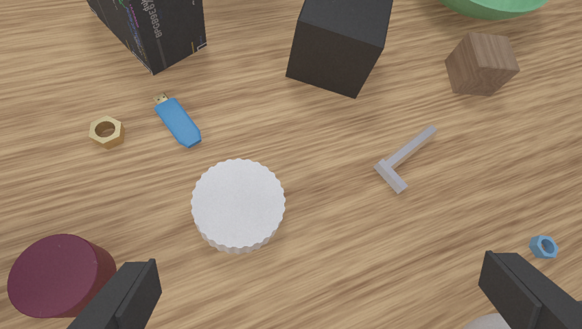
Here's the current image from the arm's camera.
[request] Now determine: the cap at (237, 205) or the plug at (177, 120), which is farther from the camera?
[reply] plug
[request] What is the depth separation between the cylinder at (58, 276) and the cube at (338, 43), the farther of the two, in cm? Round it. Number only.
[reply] 6
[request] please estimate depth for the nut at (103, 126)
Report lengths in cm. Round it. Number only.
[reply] 19
